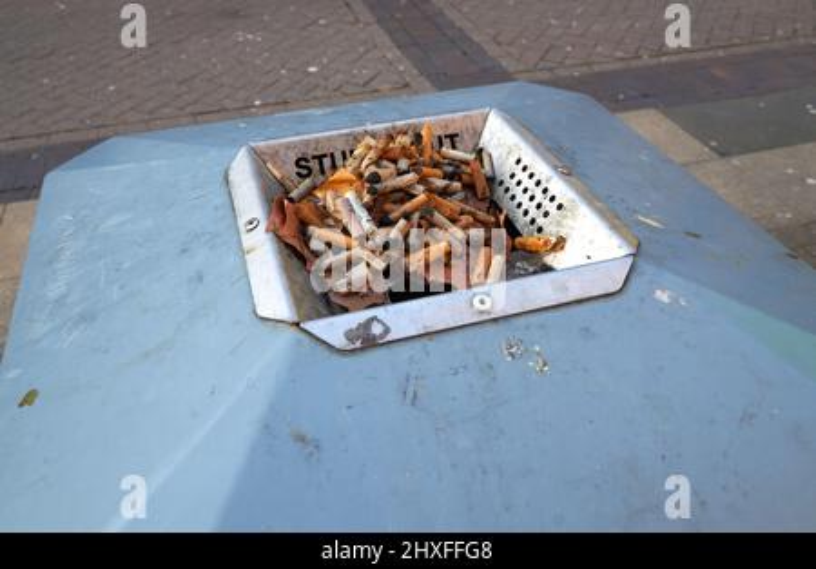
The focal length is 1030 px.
Question: Decide: the cigarette butt at pixel (539, 243) or the pile of cigarette butts at pixel (401, 221), larger in actual size.
Answer: The pile of cigarette butts

Question: I want to know how far the cigarette butt at pixel (539, 243) is from the camera. Report lengths in centimeters.
Answer: About 61.3cm

Question: From this vantage point, how far off is the pile of cigarette butts at pixel (401, 221)? Report lengths in centimeters.
Answer: About 60.4cm

